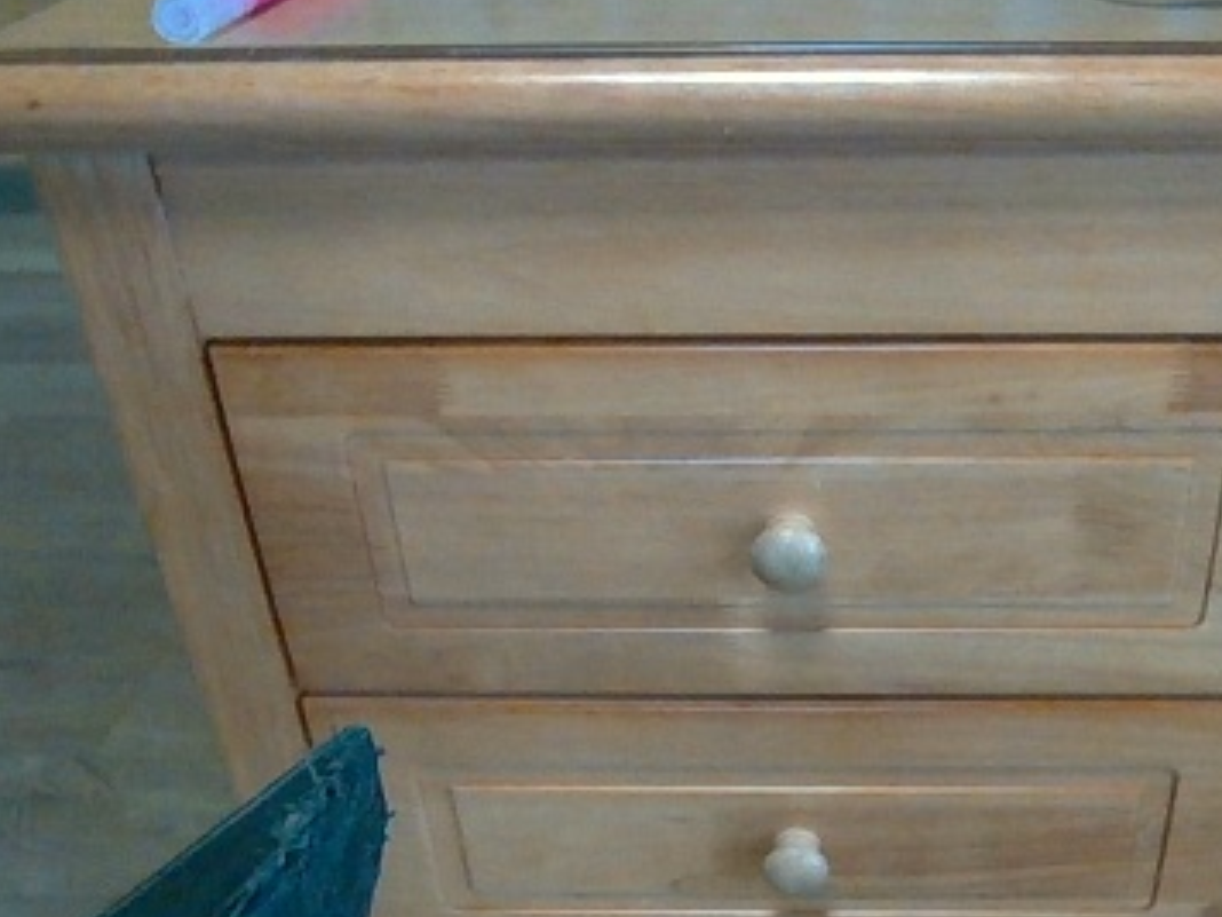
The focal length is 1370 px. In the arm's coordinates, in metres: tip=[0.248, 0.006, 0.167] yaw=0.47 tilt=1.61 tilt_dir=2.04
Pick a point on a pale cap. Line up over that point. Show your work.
Pale cap: pixel (204, 5)
Spot straight below the gripper: below the image
Offset right in the image ~ -0.185 m
Offset up in the image ~ 0.335 m
Image right, in the arm's axes = (cos(yaw), sin(yaw)) = (cos(0.47), sin(0.47)) = (0.892, 0.453)
Image up, in the arm's axes = (-sin(yaw), cos(yaw)) = (-0.453, 0.892)
Move = offset right * image right + offset up * image up = -0.185 * (0.892, 0.453) + 0.335 * (-0.453, 0.892) = (-0.317, 0.215) m
Target = tip + move = (0.248, 0.006) + (-0.317, 0.215) = (-0.069, 0.221) m
Length of the move = sqrt((-0.317)**2 + 0.215**2) = 0.383 m
Lined up to begin with (within 0.02 m)? 0.383 >= 0.02, so no
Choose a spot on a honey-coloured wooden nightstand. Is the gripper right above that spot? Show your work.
Honey-coloured wooden nightstand: pixel (743, 248)
Spot straight below the gripper: below the image
Offset right in the image ~ -0.030 m
Offset up in the image ~ 0.315 m
Image right, in the arm's axes = (cos(yaw), sin(yaw)) = (cos(0.47), sin(0.47)) = (0.892, 0.453)
Image up, in the arm's axes = (-sin(yaw), cos(yaw)) = (-0.453, 0.892)
Move = offset right * image right + offset up * image up = -0.030 * (0.892, 0.453) + 0.315 * (-0.453, 0.892) = (-0.169, 0.267) m
Target = tip + move = (0.248, 0.006) + (-0.169, 0.267) = (0.079, 0.273) m
Length of the move = sqrt((-0.169)**2 + 0.267**2) = 0.316 m
Lined up (within 0.02 m)? 0.316 >= 0.02, so no
